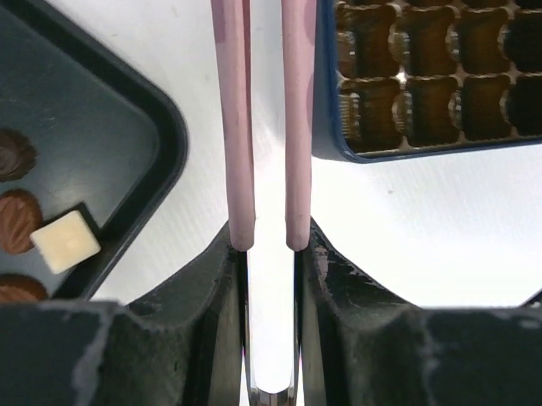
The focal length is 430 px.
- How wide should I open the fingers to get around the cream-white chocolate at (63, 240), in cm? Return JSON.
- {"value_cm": 2.8}
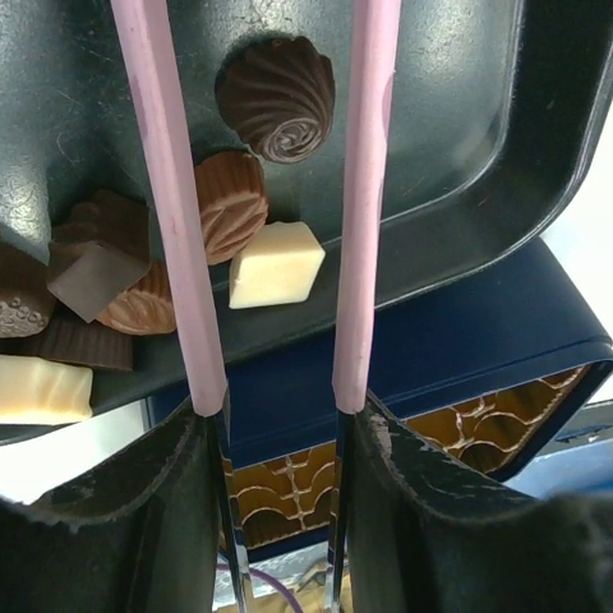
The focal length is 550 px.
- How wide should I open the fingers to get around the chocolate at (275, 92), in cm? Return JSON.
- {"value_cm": 2.8}
